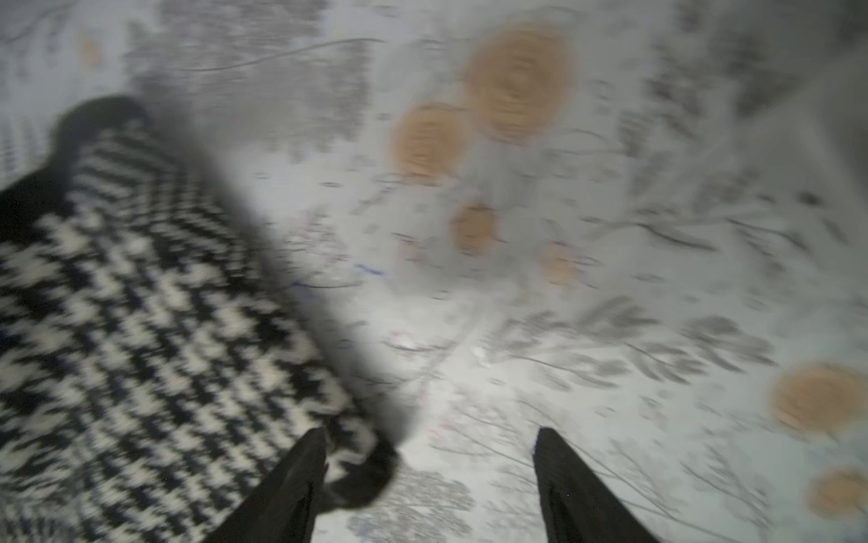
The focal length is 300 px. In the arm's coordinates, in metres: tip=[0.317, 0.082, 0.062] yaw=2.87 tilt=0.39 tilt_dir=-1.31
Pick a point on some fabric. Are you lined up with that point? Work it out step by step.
Fabric: at (167, 381)
Where the gripper would land: (453, 371)
Gap right in the image ~ -0.133 m
Gap up in the image ~ -0.005 m
Image right, in the arm's axes = (cos(yaw), sin(yaw)) = (cos(2.87), sin(2.87)) = (-0.963, 0.268)
Image up, in the arm's axes = (-sin(yaw), cos(yaw)) = (-0.268, -0.963)
Move = gap right * image right + gap up * image up = -0.133 * (-0.963, 0.268) + (-0.005) * (-0.268, -0.963) = (0.129, -0.031) m
Goal = tip + move = (0.317, 0.082) + (0.129, -0.031) = (0.446, 0.051) m
Length of the move = sqrt(0.129**2 + (-0.031)**2) = 0.133 m
Lined up (within 0.02 m)? 0.133 >= 0.02, so no
